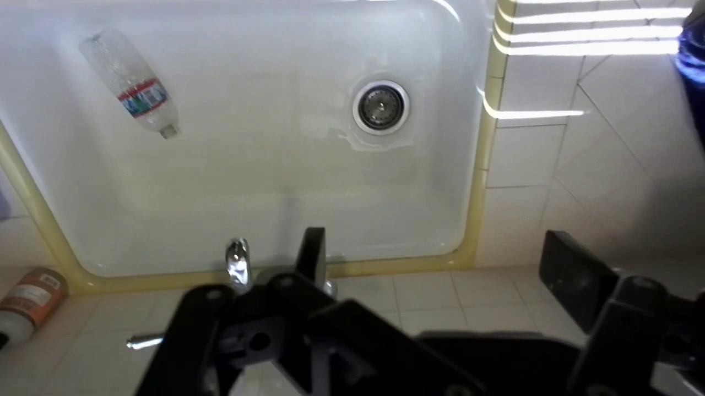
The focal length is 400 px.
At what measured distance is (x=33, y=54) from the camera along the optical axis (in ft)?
1.98

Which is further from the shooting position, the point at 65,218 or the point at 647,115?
the point at 65,218

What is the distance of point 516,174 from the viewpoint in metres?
0.67

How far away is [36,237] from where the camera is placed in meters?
0.69

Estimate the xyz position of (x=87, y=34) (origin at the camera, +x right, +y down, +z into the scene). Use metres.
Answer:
(-0.423, -0.262, 0.640)

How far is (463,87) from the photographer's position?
650mm

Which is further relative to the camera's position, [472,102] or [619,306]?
[472,102]

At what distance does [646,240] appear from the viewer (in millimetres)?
756

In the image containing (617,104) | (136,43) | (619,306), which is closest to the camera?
(619,306)

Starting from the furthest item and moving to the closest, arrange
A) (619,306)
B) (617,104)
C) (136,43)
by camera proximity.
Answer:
(136,43)
(617,104)
(619,306)

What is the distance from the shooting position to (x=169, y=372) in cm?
8.2

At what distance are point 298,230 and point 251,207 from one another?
0.367 feet

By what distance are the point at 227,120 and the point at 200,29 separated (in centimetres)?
15.9

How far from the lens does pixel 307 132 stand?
771mm

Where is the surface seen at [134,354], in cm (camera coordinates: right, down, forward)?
(-34.8, 24.5, 63.8)

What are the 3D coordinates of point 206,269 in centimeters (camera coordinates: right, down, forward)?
(-28.2, 13.2, 76.6)

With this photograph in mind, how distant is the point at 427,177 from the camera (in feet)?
2.71

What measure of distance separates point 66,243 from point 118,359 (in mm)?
238

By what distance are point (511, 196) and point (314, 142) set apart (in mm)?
374

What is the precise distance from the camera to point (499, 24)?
54.6 centimetres

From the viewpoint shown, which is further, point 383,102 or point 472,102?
point 383,102

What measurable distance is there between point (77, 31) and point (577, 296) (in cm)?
76.7

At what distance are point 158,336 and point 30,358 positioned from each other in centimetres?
25.6
